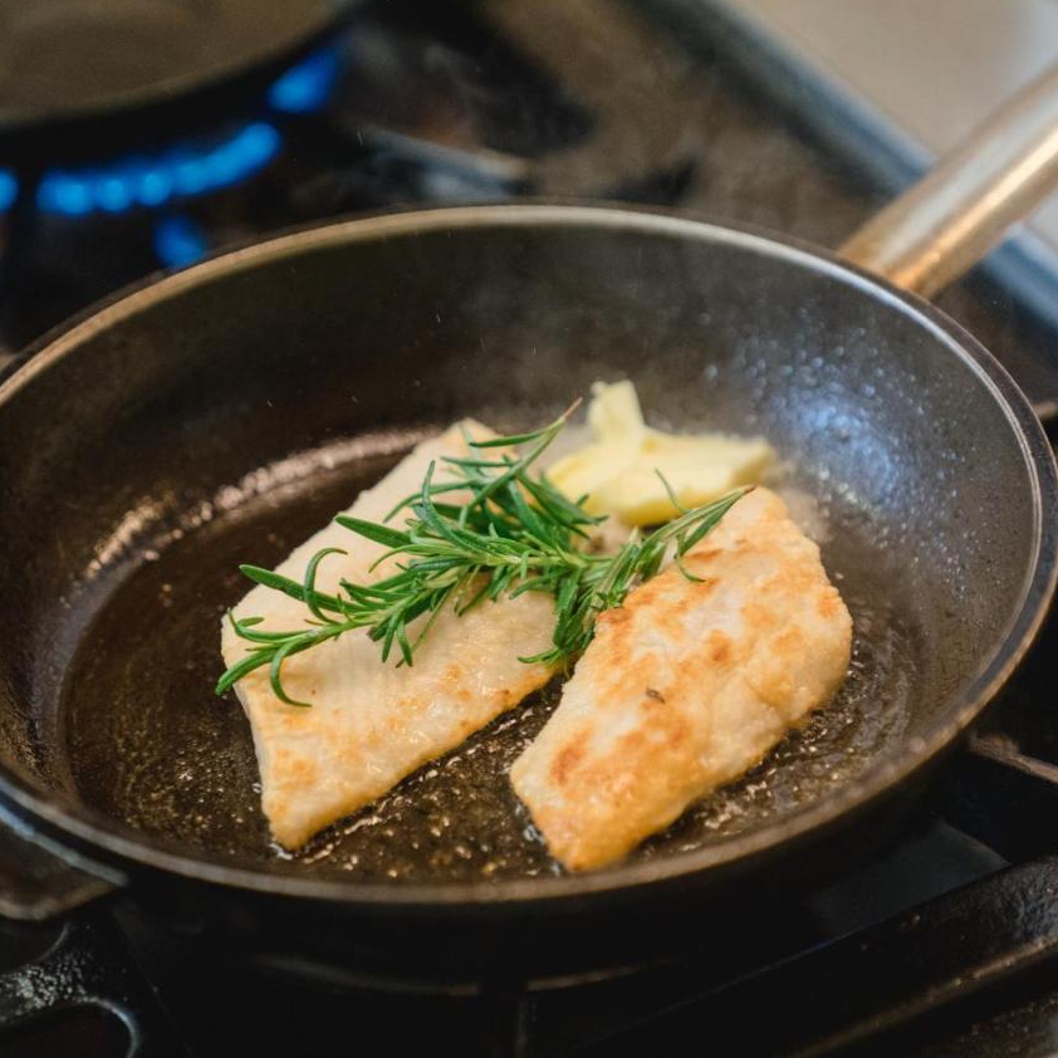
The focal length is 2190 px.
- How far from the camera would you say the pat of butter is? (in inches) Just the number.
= 21.5
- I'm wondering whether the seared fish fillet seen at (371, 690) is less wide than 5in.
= Yes
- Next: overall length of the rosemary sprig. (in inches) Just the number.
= 4.9
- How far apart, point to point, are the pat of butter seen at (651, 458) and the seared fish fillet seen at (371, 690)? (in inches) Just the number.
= 3.9
